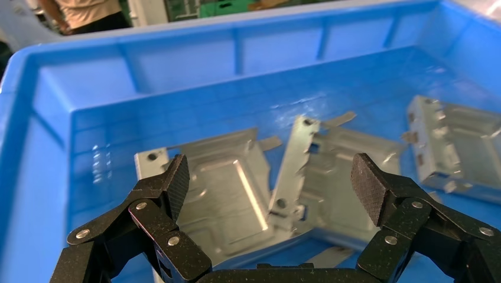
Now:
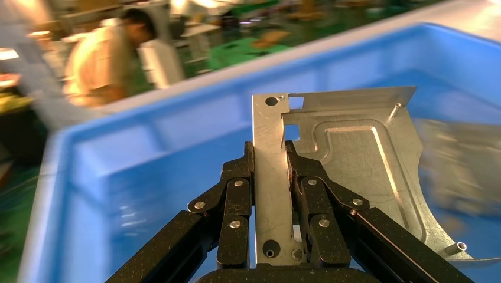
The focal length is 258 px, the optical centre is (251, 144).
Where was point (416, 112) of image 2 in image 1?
[411, 89]
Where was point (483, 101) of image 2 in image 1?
[477, 87]
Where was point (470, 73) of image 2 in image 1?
[471, 57]
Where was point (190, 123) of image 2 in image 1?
[173, 66]
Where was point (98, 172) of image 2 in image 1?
[63, 107]
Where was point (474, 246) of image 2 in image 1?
hidden
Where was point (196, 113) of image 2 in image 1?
[181, 55]
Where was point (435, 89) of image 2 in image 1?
[433, 70]
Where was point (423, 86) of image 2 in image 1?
[421, 65]
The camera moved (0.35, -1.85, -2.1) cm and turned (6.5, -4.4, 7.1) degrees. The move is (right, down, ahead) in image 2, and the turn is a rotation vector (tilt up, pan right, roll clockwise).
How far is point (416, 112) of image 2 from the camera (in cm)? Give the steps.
Same point in image 1: (411, 89)
Lens distortion: small
Corrected for the turn = (411, 89) rotated by (-6.5, 4.4, -7.1) degrees = (429, 96)
Shift in y = 96 - 112 = -16 px
Pixels from centre = 96 - 144 = -48 px
Depth = (focal length × move down - pixels from centre × move ahead) / shift = (258 × (-1.85) - (-48) × (-2.1)) / (-16) = (-477.3 - 100.8) / (-16) = -578.1 / (-16) = 36.1 cm
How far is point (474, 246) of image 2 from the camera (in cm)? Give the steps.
Same point in image 1: hidden, so can't triangulate
Estimated depth ≈ 21.5 cm
